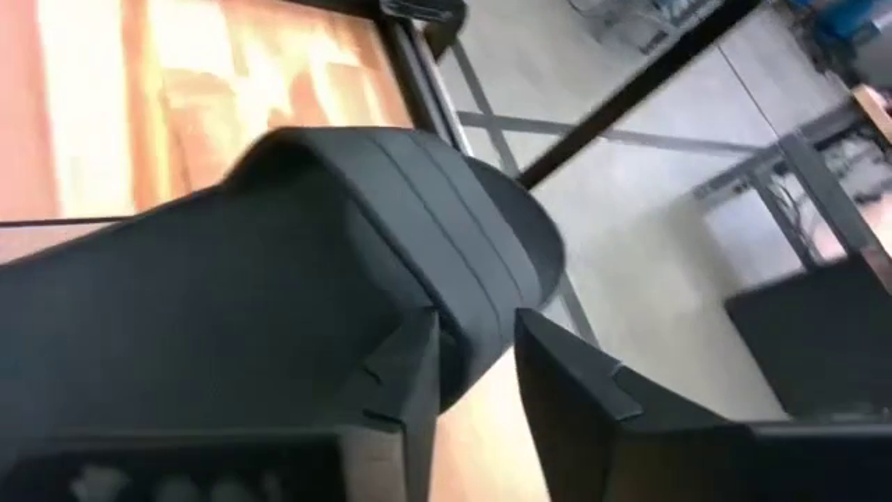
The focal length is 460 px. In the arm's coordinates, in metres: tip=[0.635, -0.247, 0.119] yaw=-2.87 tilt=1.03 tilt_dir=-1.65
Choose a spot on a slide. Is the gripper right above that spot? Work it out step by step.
Slide: at (467, 342)
Spot straight below the gripper: (449, 349)
Gap right in the image ~ 0.005 m
Gap up in the image ~ 0.004 m
Image right, in the arm's axes = (cos(yaw), sin(yaw)) = (cos(-2.87), sin(-2.87)) = (-0.963, -0.268)
Image up, in the arm's axes = (-sin(yaw), cos(yaw)) = (0.268, -0.963)
Move = gap right * image right + gap up * image up = 0.005 * (-0.963, -0.268) + 0.004 * (0.268, -0.963) = (-0.004, -0.005) m
Goal = tip + move = (0.635, -0.247) + (-0.004, -0.005) = (0.631, -0.252) m
Distance to move = sqrt((-0.004)**2 + (-0.005)**2) = 0.006 m
Lined up (within 0.02 m)? 0.006 < 0.02, so yes
